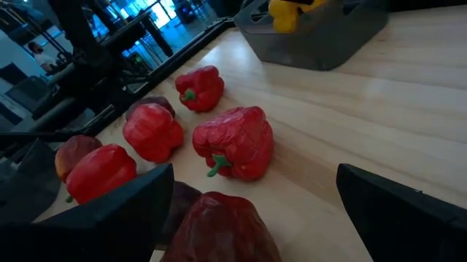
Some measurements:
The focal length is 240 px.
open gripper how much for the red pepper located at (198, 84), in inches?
3.0 in

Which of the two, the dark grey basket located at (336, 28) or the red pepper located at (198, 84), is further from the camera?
the red pepper

